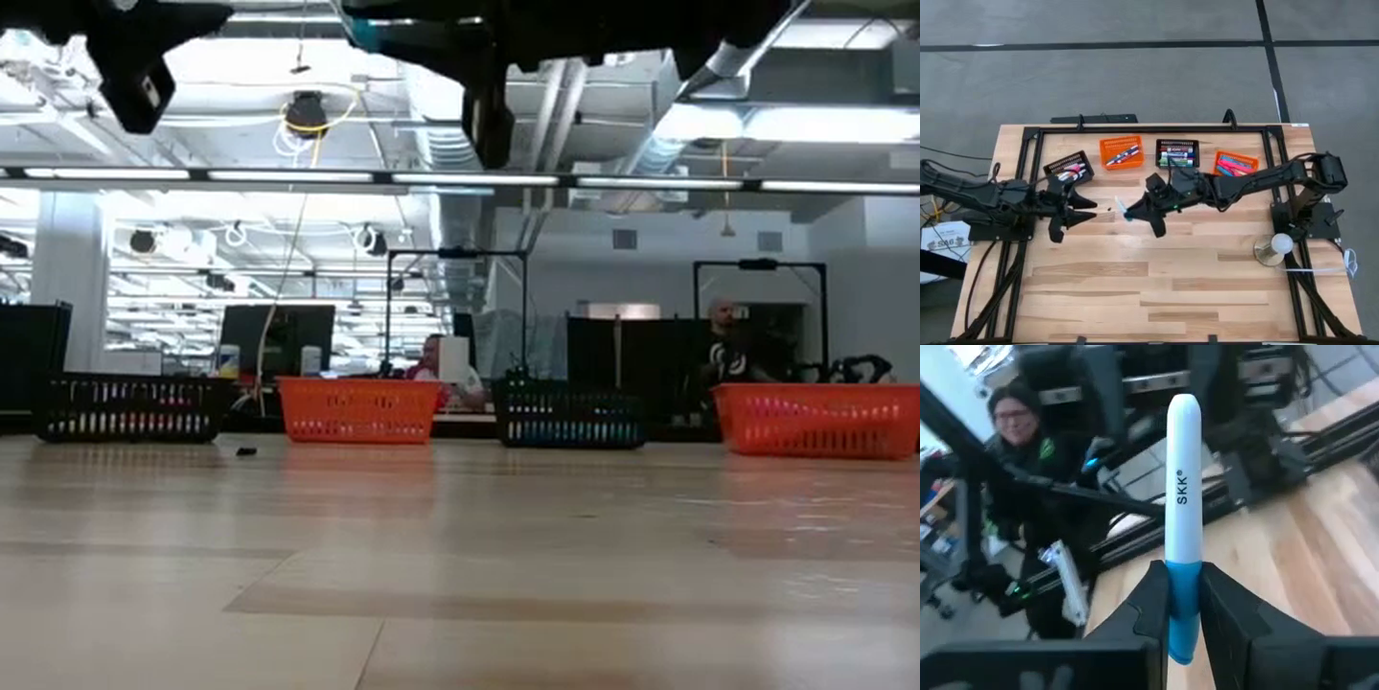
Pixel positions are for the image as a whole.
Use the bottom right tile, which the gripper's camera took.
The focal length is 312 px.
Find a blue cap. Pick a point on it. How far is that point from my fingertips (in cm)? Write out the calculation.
Where the fingertips would meet: at (1183, 572), depth ≈ 10.9 cm
Blue cap: at (1183, 596), depth ≈ 9.6 cm
Forward = object depth − fingertip depth = 9.6 − 10.9 = -1.3 cm
Right of the fingertips ≈ -0.1 cm
Down from the fingertips ≈ 0.5 cm
Total distance = √(forward² + right² + down²) = √((-1.3)² + (-0.1)² + 0.5²) = 1.4 cm
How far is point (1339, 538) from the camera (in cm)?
35.9
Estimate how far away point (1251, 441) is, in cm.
44.9
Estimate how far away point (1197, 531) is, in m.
0.097
